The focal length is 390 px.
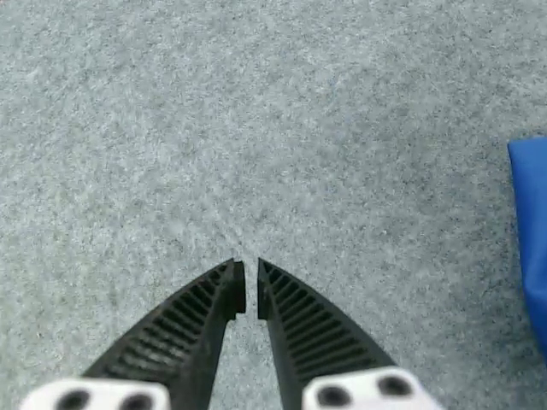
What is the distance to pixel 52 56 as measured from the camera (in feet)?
1.122

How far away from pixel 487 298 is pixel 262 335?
0.439 ft

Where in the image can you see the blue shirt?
(531,231)

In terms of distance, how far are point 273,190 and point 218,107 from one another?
78 mm

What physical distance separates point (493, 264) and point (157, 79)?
0.264 meters

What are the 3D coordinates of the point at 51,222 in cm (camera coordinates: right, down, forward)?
(-17.7, 1.8, 31.9)

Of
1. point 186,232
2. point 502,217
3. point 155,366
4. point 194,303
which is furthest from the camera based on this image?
point 186,232

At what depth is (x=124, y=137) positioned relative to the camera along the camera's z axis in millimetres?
307

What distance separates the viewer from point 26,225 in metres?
0.326

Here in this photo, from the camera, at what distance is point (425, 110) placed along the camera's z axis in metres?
0.239

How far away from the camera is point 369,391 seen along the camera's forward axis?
7.5 centimetres

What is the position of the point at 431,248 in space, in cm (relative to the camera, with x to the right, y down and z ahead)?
(9.4, 2.8, 22.6)

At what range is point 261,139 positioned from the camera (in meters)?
0.272

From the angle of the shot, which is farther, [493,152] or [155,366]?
[493,152]

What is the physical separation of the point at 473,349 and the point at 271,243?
0.130 m

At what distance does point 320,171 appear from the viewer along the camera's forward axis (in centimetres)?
25.4

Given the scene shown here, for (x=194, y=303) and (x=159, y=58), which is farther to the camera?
(x=159, y=58)

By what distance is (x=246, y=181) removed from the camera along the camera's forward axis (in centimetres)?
27.0
